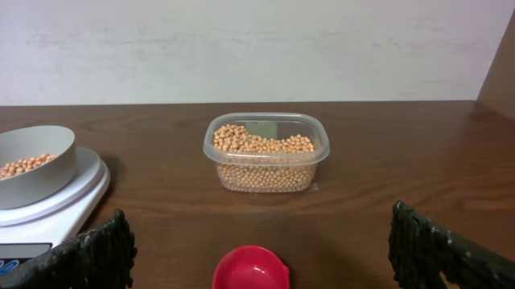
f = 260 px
how much left or right till im lined up with the scale @ [38, 225]
Give it in mm. Leave out the unit. Count right as positive.
Answer: -235
how much left or right till im lined up with the bowl @ [29, 141]
Give it in mm. Leave out the unit. Positive means right.
Answer: -293
how much left or right till im lined up with the scoop @ [251, 269]
Give it in mm. Leave out the unit. Use signs: + is right.
Answer: -4
